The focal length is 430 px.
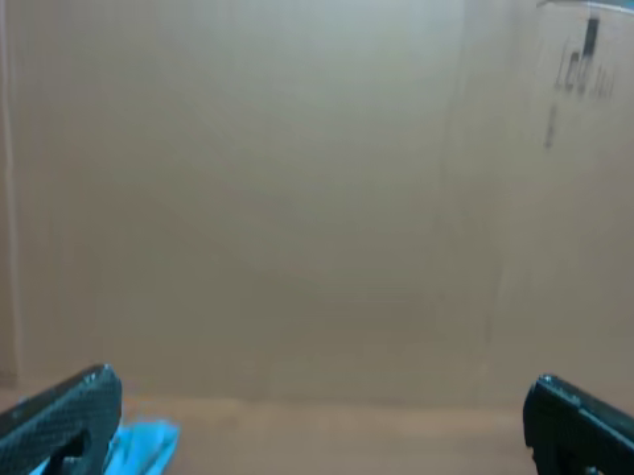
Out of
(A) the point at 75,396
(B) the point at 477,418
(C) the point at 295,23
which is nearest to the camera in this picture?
(A) the point at 75,396

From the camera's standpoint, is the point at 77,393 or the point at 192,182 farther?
the point at 192,182

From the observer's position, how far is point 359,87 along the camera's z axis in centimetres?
68.2

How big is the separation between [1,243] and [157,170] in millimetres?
280

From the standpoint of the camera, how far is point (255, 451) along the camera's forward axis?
0.631 meters

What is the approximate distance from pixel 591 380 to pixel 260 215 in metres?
0.705

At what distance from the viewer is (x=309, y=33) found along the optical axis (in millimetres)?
662

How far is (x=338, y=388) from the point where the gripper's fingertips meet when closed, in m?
0.725

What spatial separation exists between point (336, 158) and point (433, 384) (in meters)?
0.451

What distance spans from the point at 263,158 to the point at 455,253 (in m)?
0.366

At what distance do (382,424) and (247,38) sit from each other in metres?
0.662

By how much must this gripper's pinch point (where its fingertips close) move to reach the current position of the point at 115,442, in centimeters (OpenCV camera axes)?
(-26.4, 23.5, 46.6)

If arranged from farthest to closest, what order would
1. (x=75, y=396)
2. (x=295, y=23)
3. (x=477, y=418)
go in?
(x=477, y=418) > (x=295, y=23) > (x=75, y=396)

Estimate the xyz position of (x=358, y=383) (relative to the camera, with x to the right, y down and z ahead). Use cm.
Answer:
(7.6, 26.6, 77.9)

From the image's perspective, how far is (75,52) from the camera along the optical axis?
646 mm

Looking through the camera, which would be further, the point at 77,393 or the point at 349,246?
the point at 349,246

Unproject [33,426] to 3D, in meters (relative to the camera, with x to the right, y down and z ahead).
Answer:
(-0.045, 0.030, 0.069)

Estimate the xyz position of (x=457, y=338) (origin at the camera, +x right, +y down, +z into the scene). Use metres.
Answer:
(0.257, 0.184, 0.776)

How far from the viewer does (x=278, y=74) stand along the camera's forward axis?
0.670 meters

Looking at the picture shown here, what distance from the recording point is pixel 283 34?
66.0cm

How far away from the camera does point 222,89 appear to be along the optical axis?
0.669m

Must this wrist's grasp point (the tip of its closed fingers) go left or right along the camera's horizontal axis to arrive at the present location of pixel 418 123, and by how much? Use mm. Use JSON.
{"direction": "right", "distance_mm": 165}

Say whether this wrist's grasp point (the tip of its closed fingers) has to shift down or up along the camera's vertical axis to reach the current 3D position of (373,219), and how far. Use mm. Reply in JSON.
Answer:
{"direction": "up", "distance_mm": 64}

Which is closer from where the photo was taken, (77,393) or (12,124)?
(77,393)

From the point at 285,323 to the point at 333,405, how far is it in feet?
0.567

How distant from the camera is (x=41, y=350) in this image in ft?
2.406

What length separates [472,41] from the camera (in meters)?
0.682
